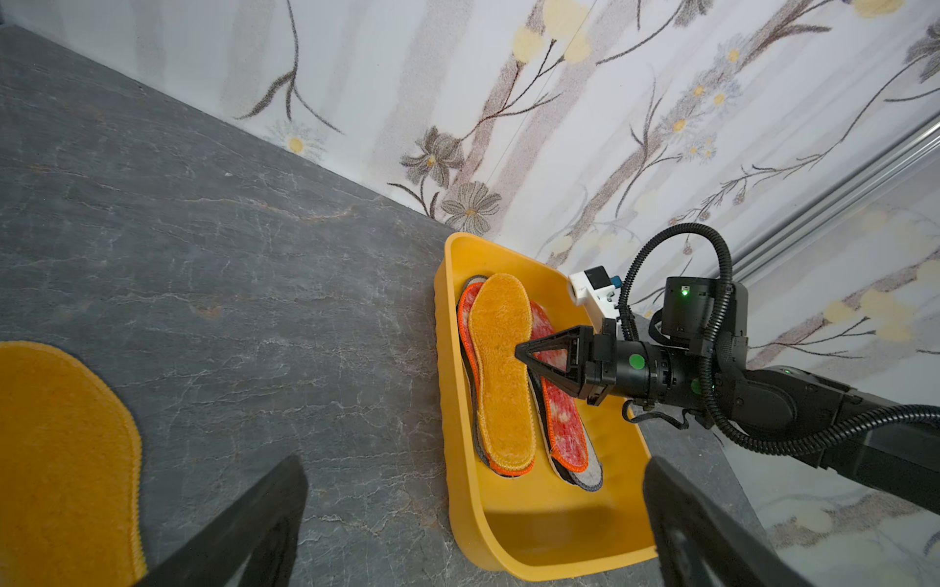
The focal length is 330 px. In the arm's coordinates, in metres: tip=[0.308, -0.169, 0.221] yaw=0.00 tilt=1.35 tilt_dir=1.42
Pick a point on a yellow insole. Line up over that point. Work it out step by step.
Yellow insole: pixel (93, 508)
Going straight down, the gripper lands at: (304, 586)
Offset right in the image ≈ -0.123 m
Offset up in the image ≈ 0.024 m
Image right, in the arm's axes = (cos(yaw), sin(yaw)) = (cos(0.00), sin(0.00)) = (1.000, 0.000)
Image up, in the arm's axes = (-sin(yaw), cos(yaw)) = (0.000, 1.000)
Move = offset right * image right + offset up * image up = -0.123 * (1.000, 0.000) + 0.024 * (0.000, 1.000) = (-0.123, 0.024) m
New position = tip + move = (0.308, -0.169) + (-0.123, 0.024) = (0.185, -0.145) m
Length of the move = sqrt((-0.123)^2 + 0.024^2) = 0.125 m
Lined up to begin with (within 0.02 m)? 0.125 >= 0.02, so no
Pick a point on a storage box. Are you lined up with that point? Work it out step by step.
Storage box: pixel (536, 529)
Going straight down, the gripper lands at: (304, 586)
Offset right in the image ≈ 0.193 m
Offset up in the image ≈ 0.052 m
Image right, in the arm's axes = (cos(yaw), sin(yaw)) = (cos(0.00), sin(0.00)) = (1.000, 0.000)
Image up, in the arm's axes = (-sin(yaw), cos(yaw)) = (0.000, 1.000)
Move = offset right * image right + offset up * image up = 0.193 * (1.000, 0.000) + 0.052 * (0.000, 1.000) = (0.193, 0.052) m
New position = tip + move = (0.308, -0.169) + (0.193, 0.052) = (0.501, -0.117) m
Length of the move = sqrt(0.193^2 + 0.052^2) = 0.200 m
Lined up (within 0.02 m)? 0.200 >= 0.02, so no
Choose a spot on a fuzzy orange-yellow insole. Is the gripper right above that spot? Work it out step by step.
Fuzzy orange-yellow insole: pixel (501, 314)
Going straight down, the gripper lands at: (304, 586)
Offset right in the image ≈ 0.128 m
Offset up in the image ≈ 0.242 m
Image right, in the arm's axes = (cos(yaw), sin(yaw)) = (cos(0.00), sin(0.00)) = (1.000, 0.000)
Image up, in the arm's axes = (-sin(yaw), cos(yaw)) = (0.000, 1.000)
Move = offset right * image right + offset up * image up = 0.128 * (1.000, 0.000) + 0.242 * (0.000, 1.000) = (0.128, 0.242) m
New position = tip + move = (0.308, -0.169) + (0.128, 0.242) = (0.436, 0.073) m
Length of the move = sqrt(0.128^2 + 0.242^2) = 0.274 m
Lined up (within 0.02 m)? 0.274 >= 0.02, so no
